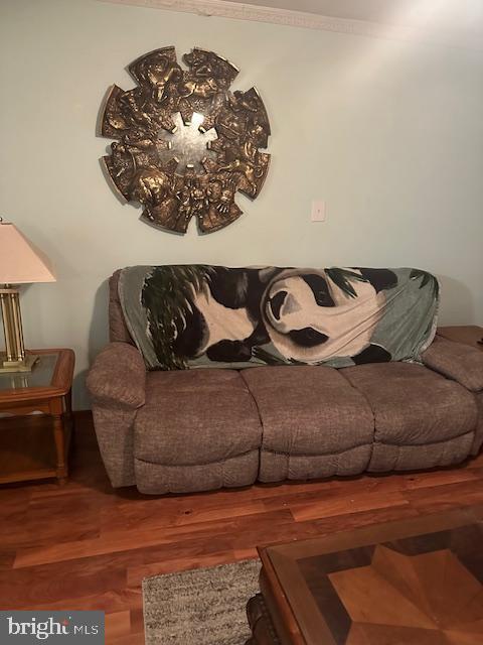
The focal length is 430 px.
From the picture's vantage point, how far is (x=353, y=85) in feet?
8.42

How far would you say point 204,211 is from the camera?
2.50 m

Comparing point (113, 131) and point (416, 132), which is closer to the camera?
point (113, 131)

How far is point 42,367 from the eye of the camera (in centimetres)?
211

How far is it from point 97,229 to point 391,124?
190cm

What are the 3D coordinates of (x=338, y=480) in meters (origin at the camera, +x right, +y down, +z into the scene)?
(0.48, 0.77, 2.11)

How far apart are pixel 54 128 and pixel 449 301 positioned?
2.74 metres

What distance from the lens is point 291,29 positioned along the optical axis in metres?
2.42

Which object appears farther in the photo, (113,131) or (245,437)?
(113,131)

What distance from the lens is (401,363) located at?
8.13 feet

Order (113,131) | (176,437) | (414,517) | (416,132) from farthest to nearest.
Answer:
(416,132) → (113,131) → (176,437) → (414,517)

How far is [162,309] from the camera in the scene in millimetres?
2273

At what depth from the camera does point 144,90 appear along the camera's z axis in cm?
229

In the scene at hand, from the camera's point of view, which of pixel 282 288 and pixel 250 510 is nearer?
pixel 250 510

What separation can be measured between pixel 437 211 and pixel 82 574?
2.84 metres

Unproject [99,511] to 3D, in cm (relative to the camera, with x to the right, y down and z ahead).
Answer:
(-62, 82, 186)

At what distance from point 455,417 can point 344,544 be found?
3.82ft

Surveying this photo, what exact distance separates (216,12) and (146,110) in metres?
0.64

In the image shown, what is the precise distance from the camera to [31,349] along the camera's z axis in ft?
8.09

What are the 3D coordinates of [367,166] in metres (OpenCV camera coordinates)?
(0.79, -0.98, 2.71)

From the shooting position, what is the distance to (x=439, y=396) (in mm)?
2061

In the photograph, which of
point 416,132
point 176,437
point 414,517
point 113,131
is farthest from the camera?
point 416,132

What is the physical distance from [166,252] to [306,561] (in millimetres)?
1876
